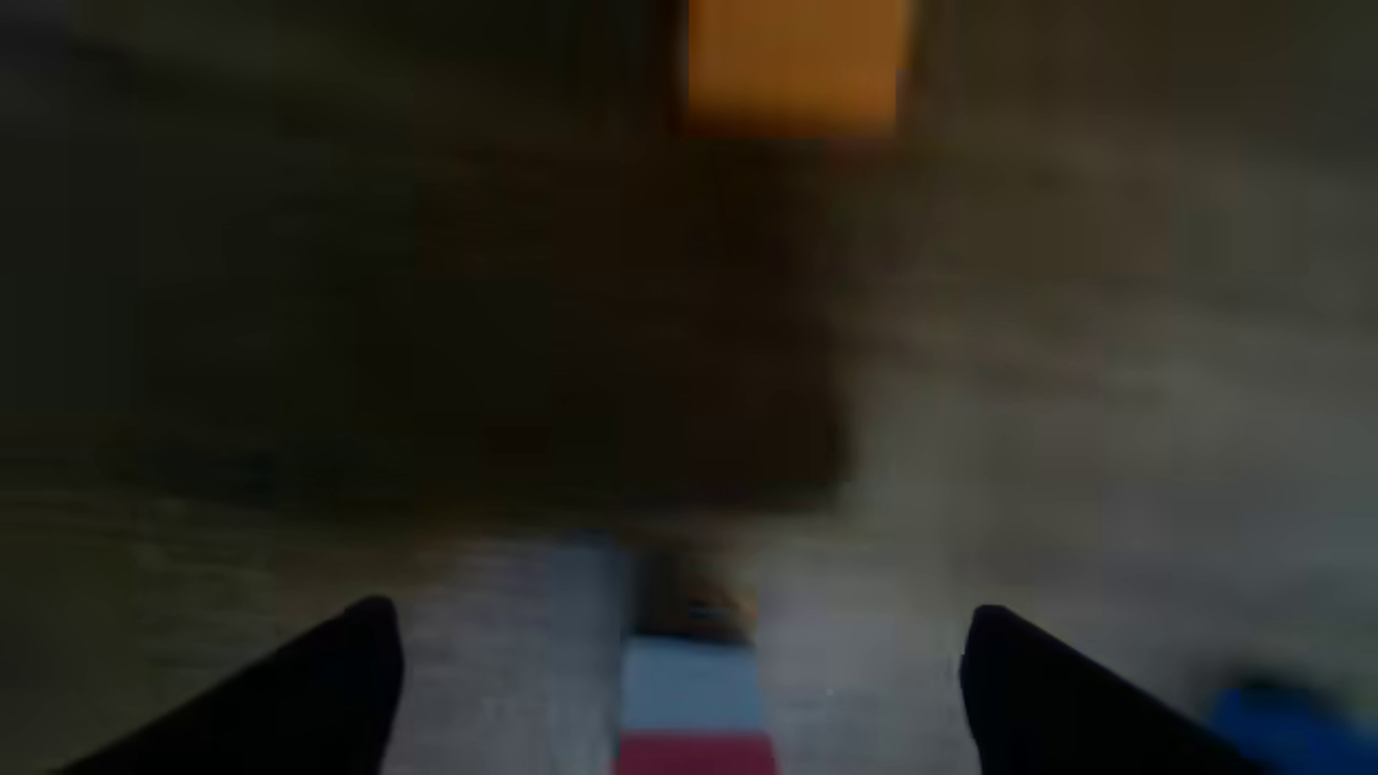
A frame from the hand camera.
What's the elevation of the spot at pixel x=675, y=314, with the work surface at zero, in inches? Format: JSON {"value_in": 0.0}
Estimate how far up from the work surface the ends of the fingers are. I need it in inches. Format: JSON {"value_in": 1.4}
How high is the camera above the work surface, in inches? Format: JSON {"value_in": 4.7}
